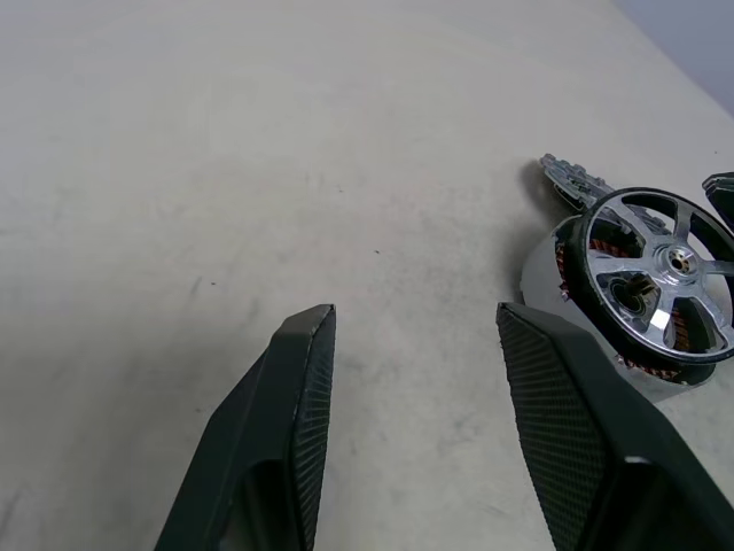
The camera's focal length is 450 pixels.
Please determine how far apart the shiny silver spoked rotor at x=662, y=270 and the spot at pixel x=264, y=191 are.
0.151 metres
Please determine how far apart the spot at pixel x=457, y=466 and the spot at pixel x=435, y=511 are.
0.015 metres
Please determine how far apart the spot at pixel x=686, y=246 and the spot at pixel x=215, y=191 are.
0.181 metres
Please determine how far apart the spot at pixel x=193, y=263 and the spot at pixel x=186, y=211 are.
0.021 metres
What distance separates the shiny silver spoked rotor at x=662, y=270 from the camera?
0.167 metres
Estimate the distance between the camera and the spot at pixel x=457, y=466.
0.135 metres
